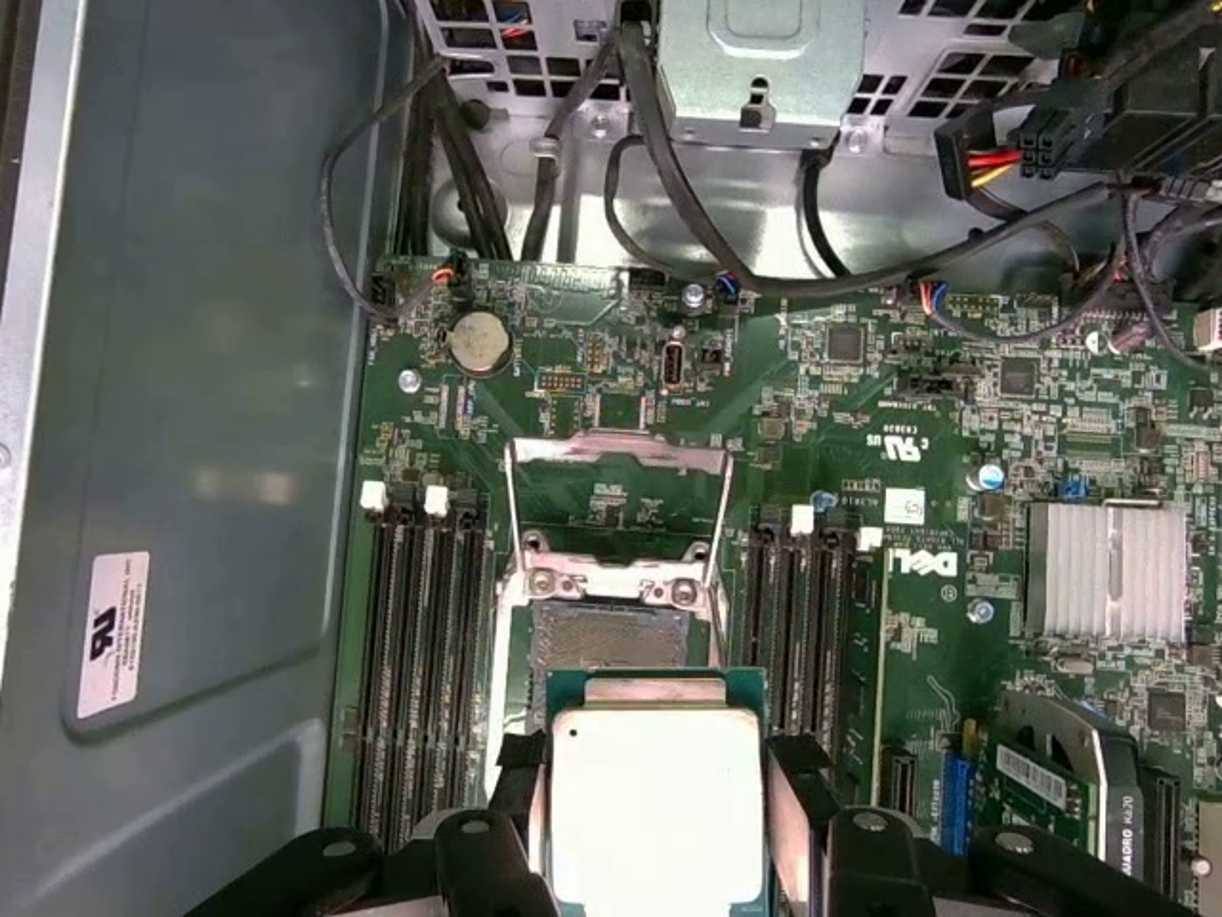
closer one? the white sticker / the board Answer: The white sticker.
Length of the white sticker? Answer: Around 3.0 cm.
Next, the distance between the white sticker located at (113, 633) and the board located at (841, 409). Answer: Around 21.1 cm.
